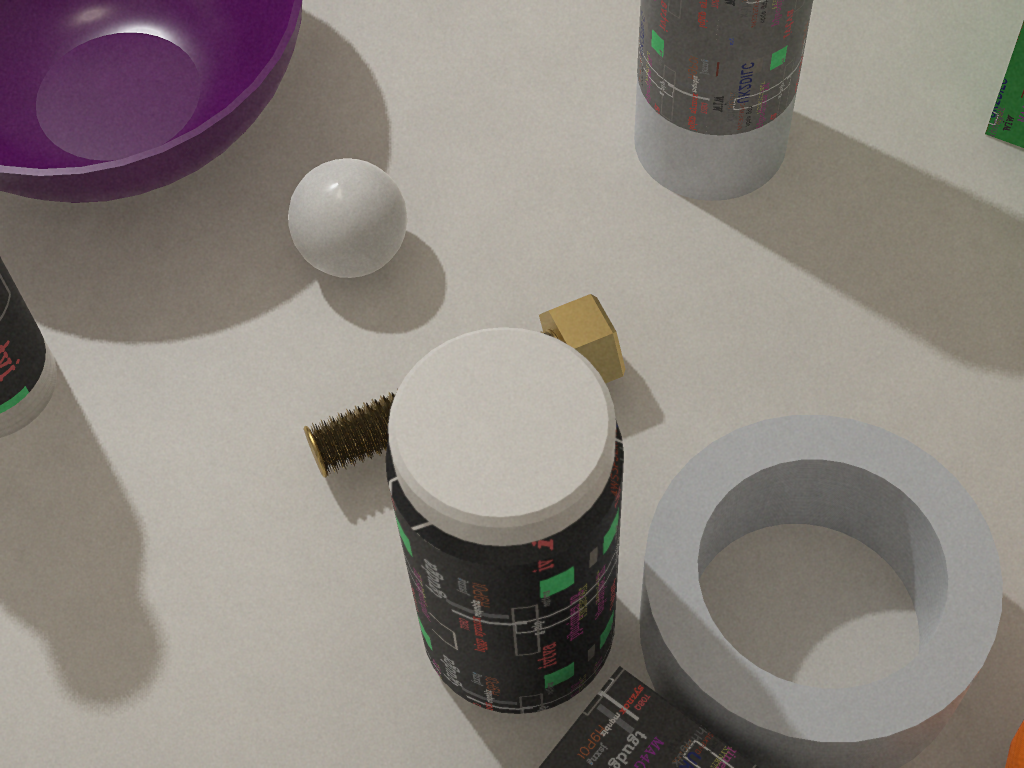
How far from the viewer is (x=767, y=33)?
0.55 meters

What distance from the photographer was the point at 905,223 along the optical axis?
24.48 inches

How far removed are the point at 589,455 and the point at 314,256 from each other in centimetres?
21.0

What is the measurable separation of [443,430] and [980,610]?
183 mm

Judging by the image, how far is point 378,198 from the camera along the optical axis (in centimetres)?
58.8

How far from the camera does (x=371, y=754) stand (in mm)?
525

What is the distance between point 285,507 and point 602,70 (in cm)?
22.7

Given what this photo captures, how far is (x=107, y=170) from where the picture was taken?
0.57 meters

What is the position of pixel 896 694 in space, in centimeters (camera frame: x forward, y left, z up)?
(48.0, -11.3, -9.1)

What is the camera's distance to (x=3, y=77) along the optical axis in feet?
2.18

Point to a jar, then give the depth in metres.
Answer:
(509, 515), 0.408 metres

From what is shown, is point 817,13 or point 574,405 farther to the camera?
point 817,13

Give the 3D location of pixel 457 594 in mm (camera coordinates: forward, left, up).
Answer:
(447, 15, -58)

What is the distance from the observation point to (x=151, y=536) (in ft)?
1.86

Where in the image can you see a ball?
(347,218)

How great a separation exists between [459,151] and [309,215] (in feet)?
0.28

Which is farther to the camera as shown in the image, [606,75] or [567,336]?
[606,75]

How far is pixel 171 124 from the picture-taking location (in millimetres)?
653

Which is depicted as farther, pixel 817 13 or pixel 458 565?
pixel 817 13
